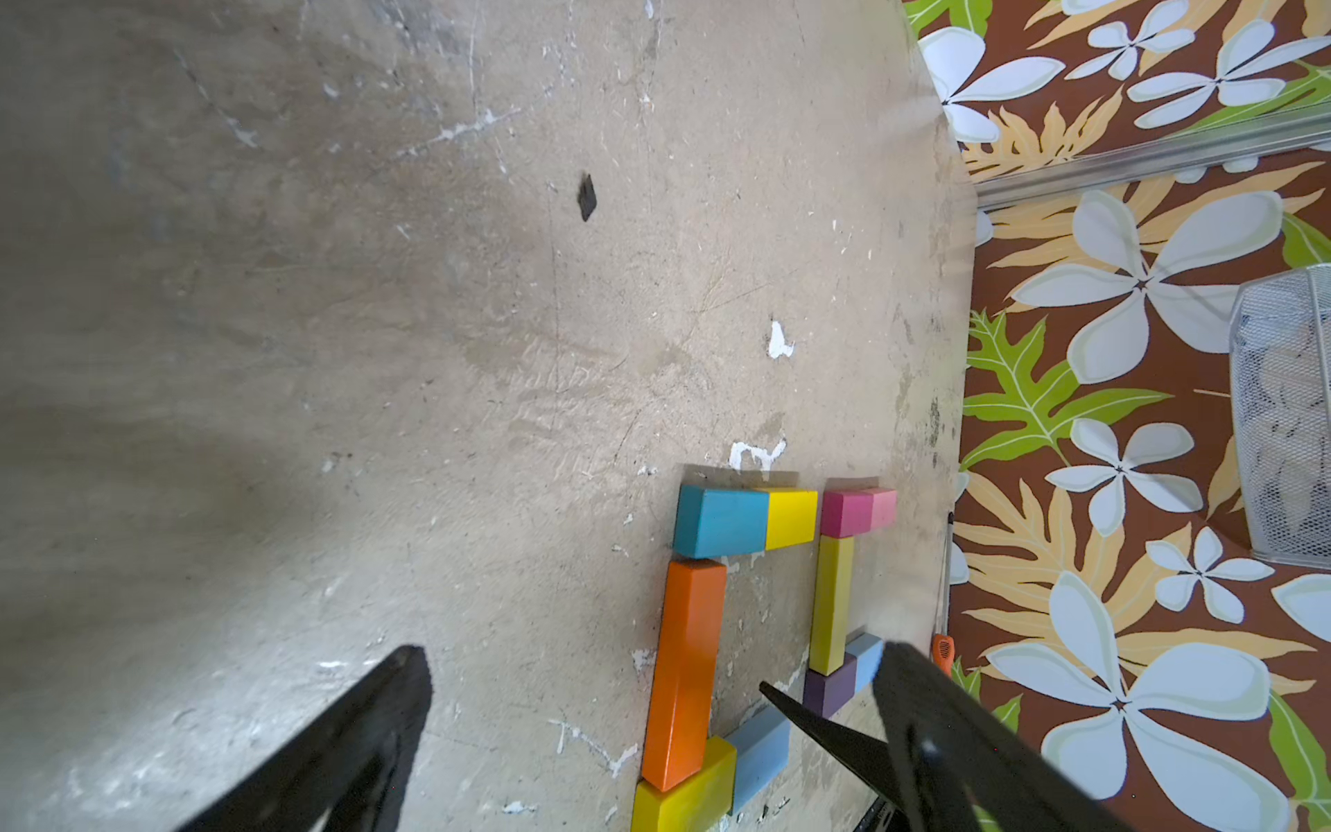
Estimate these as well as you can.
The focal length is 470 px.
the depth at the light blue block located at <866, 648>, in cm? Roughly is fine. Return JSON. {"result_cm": 39}
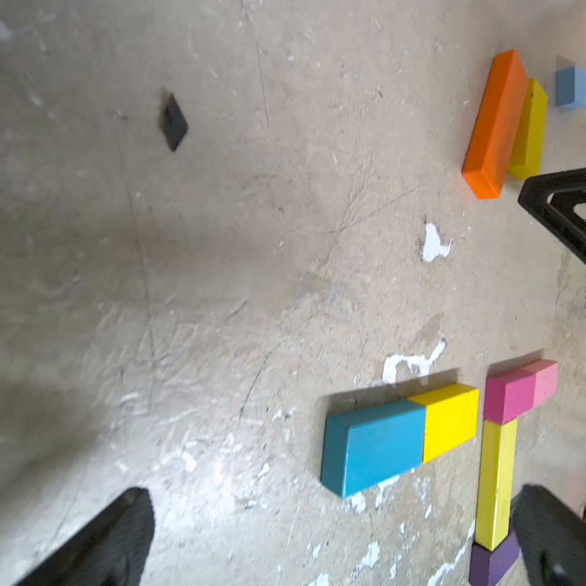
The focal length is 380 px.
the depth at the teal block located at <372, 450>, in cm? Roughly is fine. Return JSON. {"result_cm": 17}
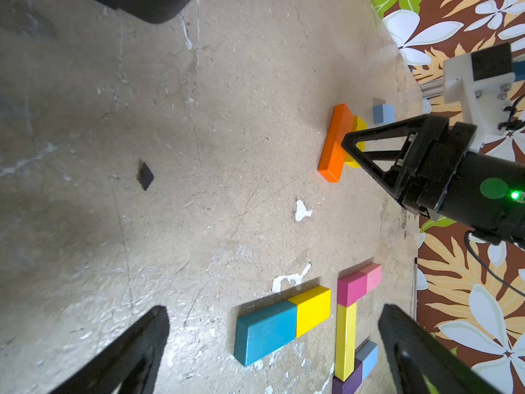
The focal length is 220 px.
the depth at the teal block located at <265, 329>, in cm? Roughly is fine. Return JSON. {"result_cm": 18}
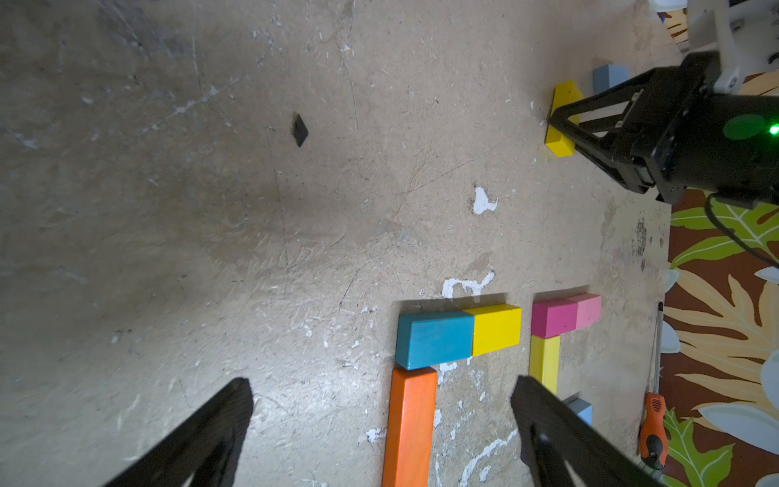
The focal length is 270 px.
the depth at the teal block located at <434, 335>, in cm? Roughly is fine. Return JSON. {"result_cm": 18}
